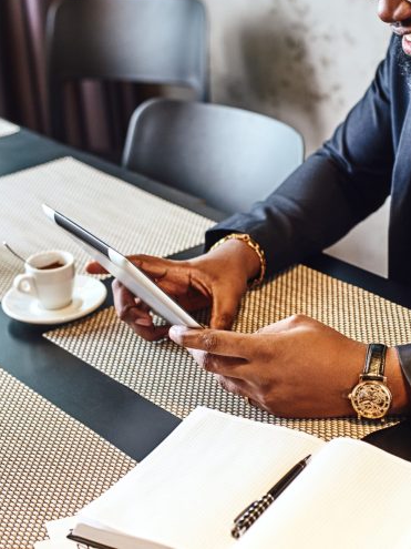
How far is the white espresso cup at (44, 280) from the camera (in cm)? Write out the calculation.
Edge pixels: (13, 280), (75, 280)
Actual span across the view ≈ 8.1 cm
Span in the image = 75 - 13 = 62 px
Focal length ≈ 950 px
Distance from the camera = focal length · actual span / span in the image = 950 · 8.1 / 62 = 124.1 cm
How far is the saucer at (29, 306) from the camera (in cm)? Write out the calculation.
Edge pixels: (2, 310), (107, 293)
Actual span across the view ≈ 14.1 cm
Span in the image = √((107 - 2)² + (310 - 293)²) = 106 px
Distance from the camera = focal length · actual span / span in the image = 950 · 14.1 / 106 = 126.4 cm
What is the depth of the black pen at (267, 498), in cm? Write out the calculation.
Edge pixels: (308, 455), (231, 537)
Actual span across the view ≈ 10.1 cm
Span in the image = √((308 - 231)² + (537 - 455)²) = 112 px
Distance from the camera = focal length · actual span / span in the image = 950 · 10.1 / 112 = 85.7 cm
